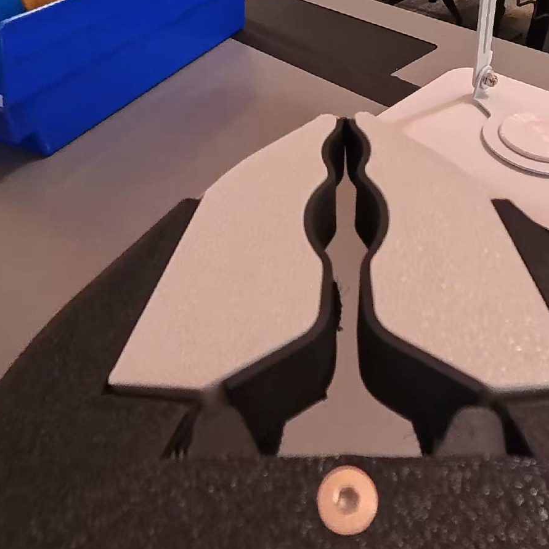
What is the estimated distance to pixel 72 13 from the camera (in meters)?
0.32

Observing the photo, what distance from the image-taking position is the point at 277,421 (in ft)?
0.27

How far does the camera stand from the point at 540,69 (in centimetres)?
41.0

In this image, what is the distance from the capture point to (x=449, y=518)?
0.176 ft

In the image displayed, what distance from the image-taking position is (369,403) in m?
0.23

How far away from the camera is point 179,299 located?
82mm

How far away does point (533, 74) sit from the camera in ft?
1.33

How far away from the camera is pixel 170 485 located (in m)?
0.06
